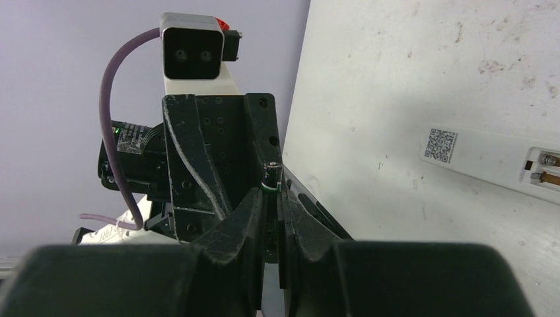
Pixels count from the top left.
Q1. How far apart are the spot at (24, 92) and the remote at (489, 162) in real space, point to point?
A: 305.3 in
B: 29.4 in
C: 64.1 in
D: 139.9 in
A1. B

Q2. What's the depth to the remote at (489, 162)?
A: 12.6 in
B: 7.9 in
A2. B

Q3. How far is it from the spot at (452, 22) over to the spot at (471, 156)?
A: 5.5 in
B: 3.9 in
A3. A

Q4. The spot at (39, 34) vs the spot at (471, 156): is the first one nearer the camera?
A: Yes
B: No
A4. B

